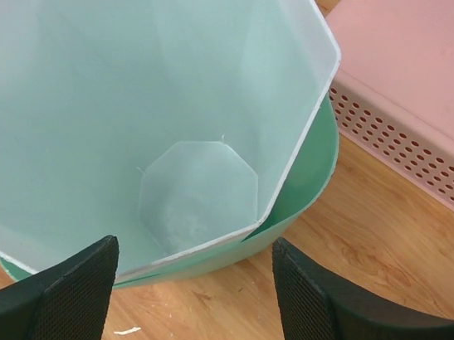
Query: How far is it, along the gripper's heading, from the fingertips to the green container at 315,162, in meters? Roughly is fine.
Result: 0.06
Query: How far do the arm's fingertips sit from the large container at 114,114, in meters? Roughly is fine.
Result: 0.25
Query: For alignment with the green container at 315,162, is a rightward move of the end effector required?
Result: Yes.
